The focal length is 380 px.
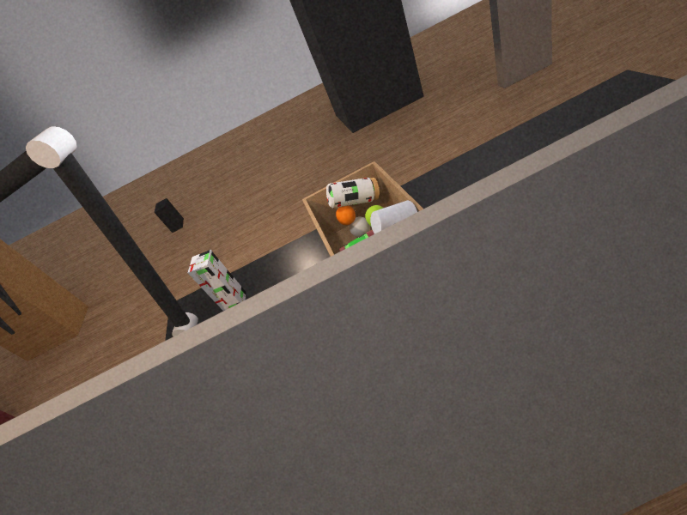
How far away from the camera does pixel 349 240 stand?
123.0cm

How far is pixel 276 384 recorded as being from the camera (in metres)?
0.302

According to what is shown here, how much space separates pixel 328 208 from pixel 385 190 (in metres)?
0.192

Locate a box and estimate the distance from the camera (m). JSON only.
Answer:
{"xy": [215, 280], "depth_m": 1.101}

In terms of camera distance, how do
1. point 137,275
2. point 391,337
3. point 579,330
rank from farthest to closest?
point 137,275
point 579,330
point 391,337

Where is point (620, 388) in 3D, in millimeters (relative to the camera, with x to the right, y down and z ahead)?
(378, 179, 512)

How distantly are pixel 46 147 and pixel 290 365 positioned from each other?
68.0 centimetres

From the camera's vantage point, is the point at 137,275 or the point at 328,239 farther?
the point at 328,239

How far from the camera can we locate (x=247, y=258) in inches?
104.77

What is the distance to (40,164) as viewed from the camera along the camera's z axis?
0.694 meters

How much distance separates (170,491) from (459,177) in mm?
1167

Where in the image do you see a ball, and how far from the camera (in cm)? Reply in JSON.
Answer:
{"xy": [359, 227], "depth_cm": 117.0}

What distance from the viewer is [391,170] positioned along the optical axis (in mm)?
2786

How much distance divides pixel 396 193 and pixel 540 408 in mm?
721

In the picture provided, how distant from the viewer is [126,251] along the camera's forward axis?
0.854 metres

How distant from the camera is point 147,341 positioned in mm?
2418

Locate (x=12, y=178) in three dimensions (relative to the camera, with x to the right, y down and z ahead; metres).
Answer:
(-0.638, -0.153, 0.724)

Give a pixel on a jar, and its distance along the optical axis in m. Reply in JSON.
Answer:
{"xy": [352, 192], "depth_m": 1.110}

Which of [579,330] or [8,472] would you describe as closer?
[8,472]

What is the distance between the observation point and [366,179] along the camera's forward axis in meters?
1.131
